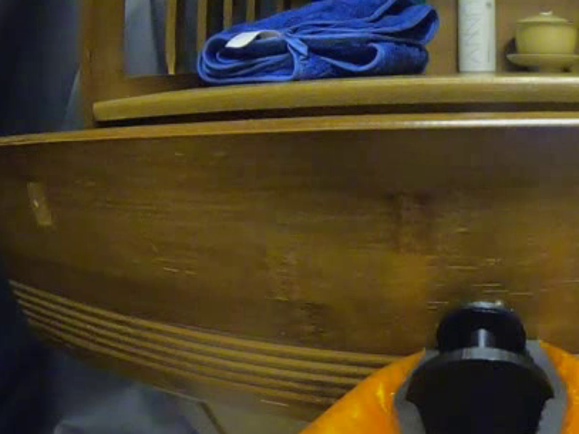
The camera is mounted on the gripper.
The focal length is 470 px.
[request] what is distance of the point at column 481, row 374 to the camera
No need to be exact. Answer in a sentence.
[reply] From the viewpoint of this photo, the point at column 481, row 374 is 110 mm away.
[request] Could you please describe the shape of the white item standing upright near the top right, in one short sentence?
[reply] It looks tall, narrow and straight-sided, like a cylinder.
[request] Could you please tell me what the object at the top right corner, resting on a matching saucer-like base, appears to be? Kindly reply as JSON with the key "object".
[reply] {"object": "small lidded cup or pot"}
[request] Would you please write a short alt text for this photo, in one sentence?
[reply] A gripper with orange parts hovers over a brown wooden surface, with a few household items beyond it.
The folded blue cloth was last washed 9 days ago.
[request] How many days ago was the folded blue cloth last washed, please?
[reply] 9 days ago
